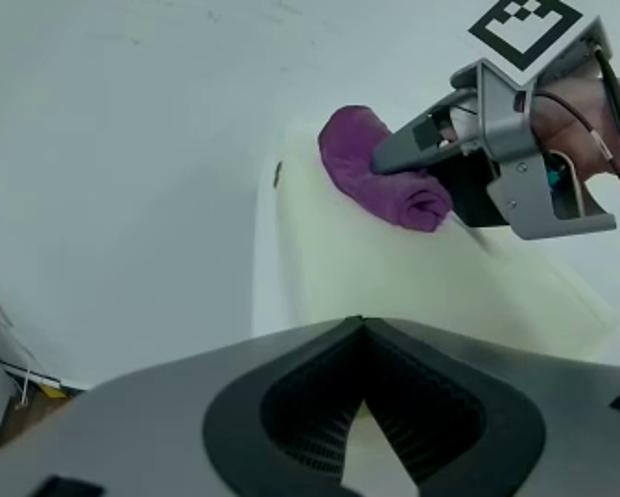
measured depth of the point at [475, 274]: 0.166 m.
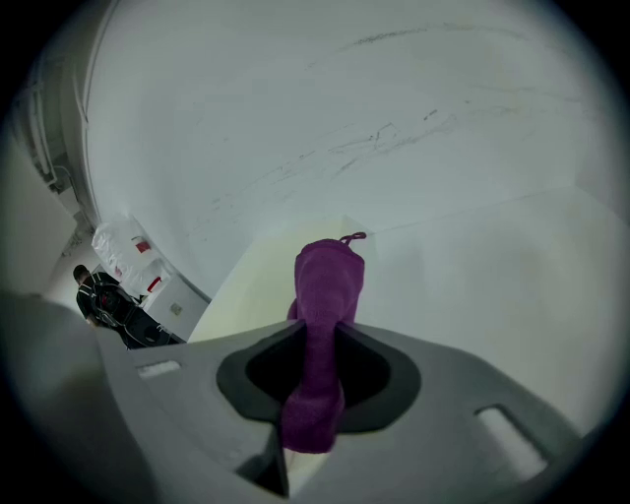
measured depth of the point at [268, 196]: 0.287 m.
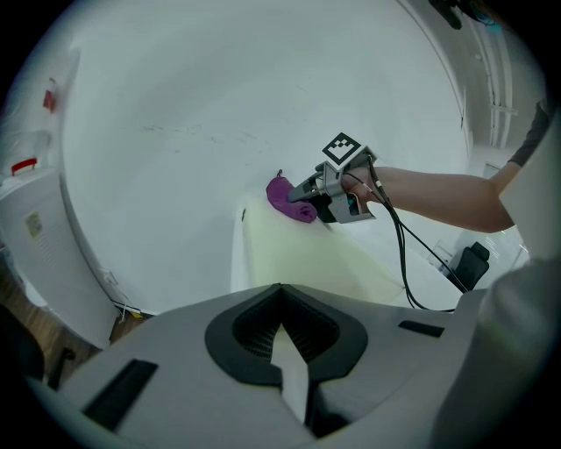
measured depth of the point at [229, 104]: 0.235 m.
